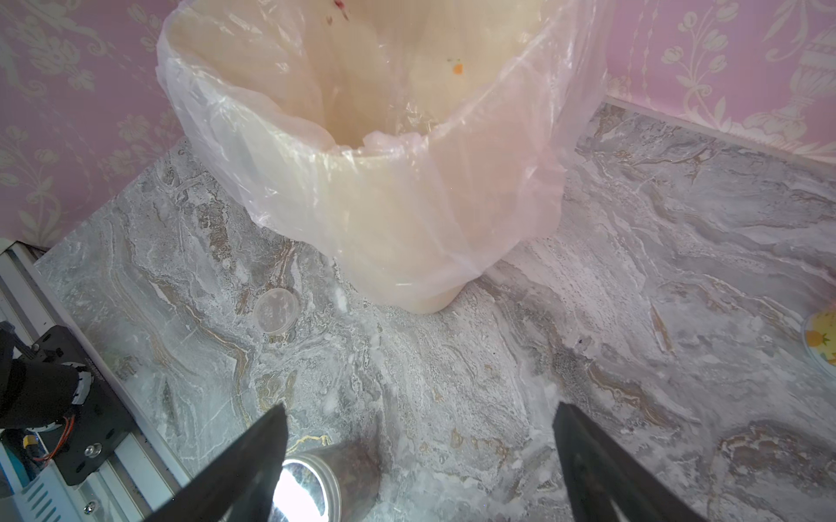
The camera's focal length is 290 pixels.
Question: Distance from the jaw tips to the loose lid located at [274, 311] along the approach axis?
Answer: approx. 245 millimetres

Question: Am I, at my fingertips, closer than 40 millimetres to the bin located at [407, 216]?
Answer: no

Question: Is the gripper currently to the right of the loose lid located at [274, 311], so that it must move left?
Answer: yes

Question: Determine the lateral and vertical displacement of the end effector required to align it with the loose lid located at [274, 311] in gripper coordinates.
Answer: 188 millimetres left; 141 millimetres down

